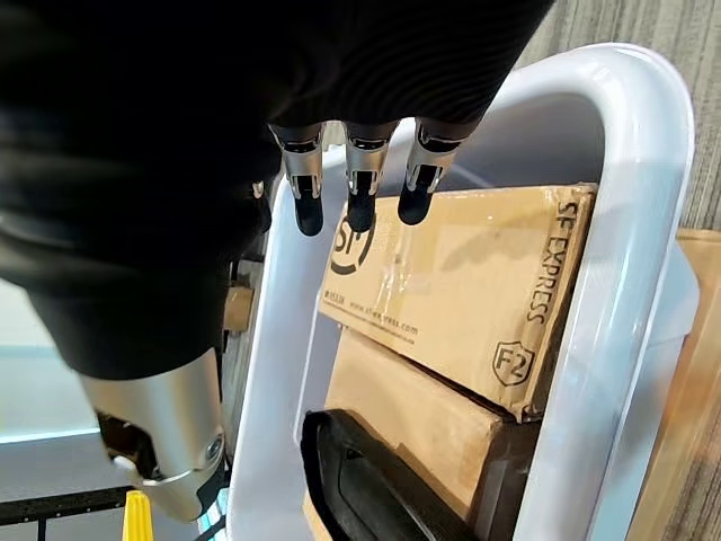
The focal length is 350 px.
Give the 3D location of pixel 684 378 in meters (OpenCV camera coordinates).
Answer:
(0.395, 0.104, 0.408)

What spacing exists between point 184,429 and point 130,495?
920mm

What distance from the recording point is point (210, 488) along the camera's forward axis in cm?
8.3

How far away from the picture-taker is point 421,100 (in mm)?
82

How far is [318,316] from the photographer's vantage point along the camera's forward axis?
1.651ft

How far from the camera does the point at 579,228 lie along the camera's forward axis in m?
0.20

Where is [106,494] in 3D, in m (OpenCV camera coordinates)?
(-0.514, 0.448, 0.773)

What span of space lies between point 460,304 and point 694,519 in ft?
1.95

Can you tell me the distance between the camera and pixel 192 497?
0.08 meters

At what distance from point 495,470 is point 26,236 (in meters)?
0.32

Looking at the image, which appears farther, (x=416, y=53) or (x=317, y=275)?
(x=317, y=275)

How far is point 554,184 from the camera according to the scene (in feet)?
0.86

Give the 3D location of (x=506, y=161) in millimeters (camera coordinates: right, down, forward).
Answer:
(118, -91, 258)

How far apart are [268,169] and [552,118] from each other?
20.0 centimetres

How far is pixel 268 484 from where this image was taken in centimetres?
52.8

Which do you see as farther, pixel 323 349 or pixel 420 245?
pixel 323 349

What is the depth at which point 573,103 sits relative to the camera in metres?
0.17

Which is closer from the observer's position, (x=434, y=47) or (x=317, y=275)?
(x=434, y=47)

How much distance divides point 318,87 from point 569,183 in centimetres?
25.7

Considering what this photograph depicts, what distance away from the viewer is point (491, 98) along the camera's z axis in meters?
0.09

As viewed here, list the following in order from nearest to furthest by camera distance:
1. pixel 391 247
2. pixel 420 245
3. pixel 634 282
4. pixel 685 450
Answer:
pixel 634 282 → pixel 420 245 → pixel 391 247 → pixel 685 450

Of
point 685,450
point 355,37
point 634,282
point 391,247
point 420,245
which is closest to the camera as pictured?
point 355,37

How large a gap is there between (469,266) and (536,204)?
5.9 centimetres
